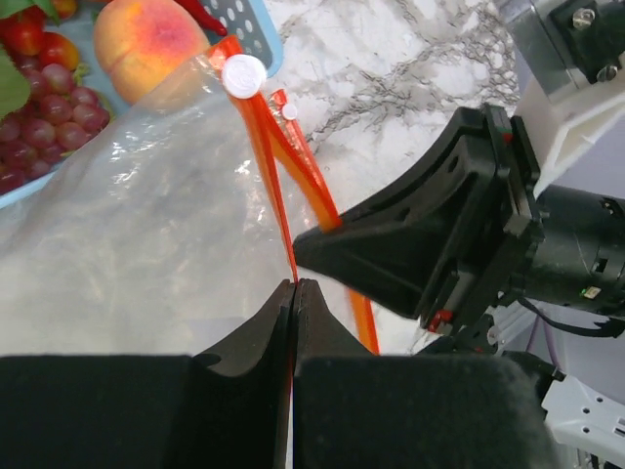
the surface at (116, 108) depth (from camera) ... 11.7 inches
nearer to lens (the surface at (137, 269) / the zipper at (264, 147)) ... the zipper at (264, 147)
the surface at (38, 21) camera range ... 9.5 inches
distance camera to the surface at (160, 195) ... 12.9 inches
